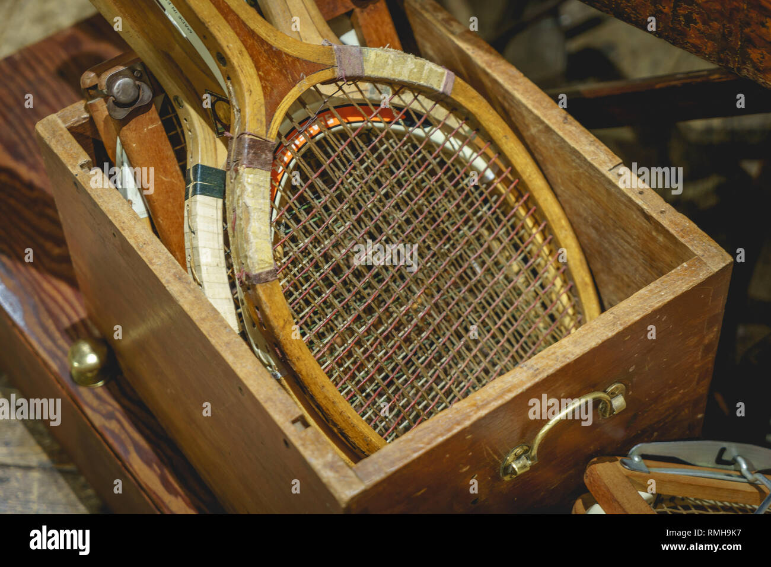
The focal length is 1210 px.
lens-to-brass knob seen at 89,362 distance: 876 mm
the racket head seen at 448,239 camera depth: 843 mm
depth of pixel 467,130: 840 mm
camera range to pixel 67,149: 778 mm
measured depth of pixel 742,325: 968 mm
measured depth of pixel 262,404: 680 mm
